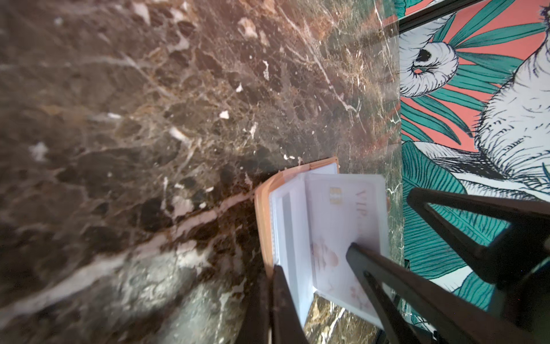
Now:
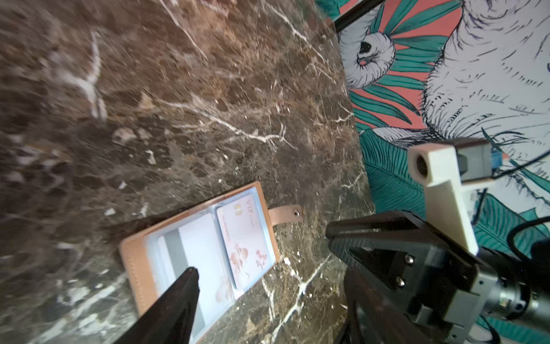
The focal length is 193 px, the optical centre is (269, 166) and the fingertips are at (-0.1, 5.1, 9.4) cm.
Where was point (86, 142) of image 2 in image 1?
[215, 14]
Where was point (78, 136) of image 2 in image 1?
[210, 2]
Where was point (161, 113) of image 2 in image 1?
[280, 24]
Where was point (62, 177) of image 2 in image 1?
[187, 42]
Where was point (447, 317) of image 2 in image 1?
out of view
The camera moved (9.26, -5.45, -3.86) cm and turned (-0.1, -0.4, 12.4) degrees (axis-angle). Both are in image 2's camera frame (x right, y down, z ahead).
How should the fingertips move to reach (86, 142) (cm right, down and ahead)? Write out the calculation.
Match in image 1: (215, 14)
Lens distortion: small
Corrected for the turn = (215, 14) rotated by (0.1, 0.4, -12.4) degrees = (185, 29)
Shift in y = 29 - 142 = -113 px
Pixels from centre = 29 - 166 = -137 px
Depth = (focal length · move down - pixels from centre · move ahead) / shift = (193 · (-5.45) - (-137) · (-3.86)) / (-113) = (-1051.85 - 528.82) / (-113) = -1580.67 / (-113) = 14.0 cm
Right of the camera = (x - centre x) · depth / focal length = (86 - 269) · 14.0 / 193 = -13.3 cm
Down from the camera = (y - centre y) · depth / focal length = (142 - 166) · 14.0 / 193 = -1.7 cm
Offset = (right, down, depth) - fingertips = (-13.3, -1.7, 14.0) - (-0.1, 5.1, 9.4) = (-13.2, -6.8, 4.6) cm
Between the fingers? no
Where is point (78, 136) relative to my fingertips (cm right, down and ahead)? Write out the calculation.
Match in image 1: (210, 2)
Lens distortion: small
Corrected for the turn = (210, 2) rotated by (0.1, 0.4, -12.4) degrees = (178, 18)
Shift in y = 18 - 136 = -118 px
Pixels from centre = 18 - 166 = -148 px
Depth = (focal length · move down - pixels from centre · move ahead) / shift = (193 · (-5.45) - (-148) · (-3.86)) / (-118) = (-1051.85 - 571.28) / (-118) = -1623.13 / (-118) = 13.8 cm
Right of the camera ≈ -13.6 cm
Down from the camera ≈ -1.9 cm
Offset = (right, down, depth) - fingertips = (-13.6, -1.9, 13.8) - (-0.1, 5.1, 9.4) = (-13.5, -7.0, 4.4) cm
Between the fingers? no
